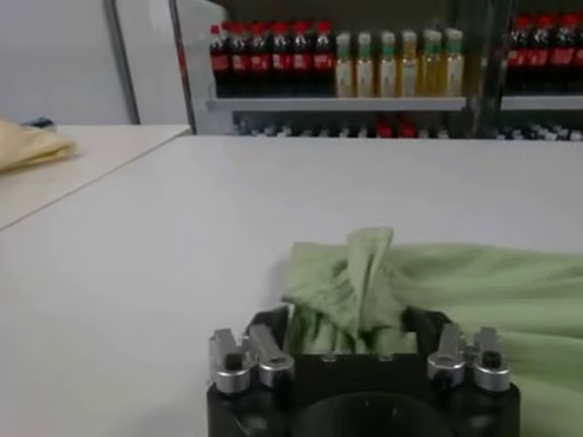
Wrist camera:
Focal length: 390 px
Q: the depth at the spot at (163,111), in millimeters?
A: 2218
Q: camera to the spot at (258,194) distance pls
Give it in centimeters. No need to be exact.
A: 41
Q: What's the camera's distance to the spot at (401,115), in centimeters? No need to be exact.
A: 147
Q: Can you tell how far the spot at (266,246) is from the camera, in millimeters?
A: 309
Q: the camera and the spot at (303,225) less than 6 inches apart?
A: no
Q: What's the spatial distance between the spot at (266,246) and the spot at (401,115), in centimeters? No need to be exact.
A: 132
